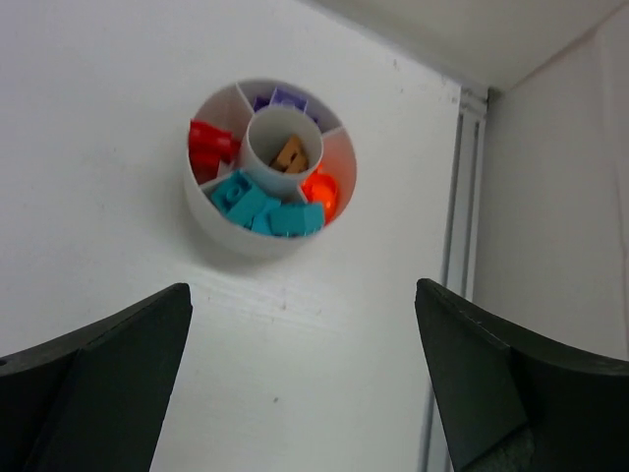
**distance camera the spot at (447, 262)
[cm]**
The depth is 49.0 cm.

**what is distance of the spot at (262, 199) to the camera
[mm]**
296 mm or so.

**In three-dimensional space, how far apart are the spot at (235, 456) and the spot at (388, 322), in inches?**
Around 8.0 in.

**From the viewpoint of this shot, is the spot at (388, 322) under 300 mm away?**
No

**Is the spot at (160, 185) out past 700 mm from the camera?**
No

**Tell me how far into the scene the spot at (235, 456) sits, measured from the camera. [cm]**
Looks like 34.0 cm.

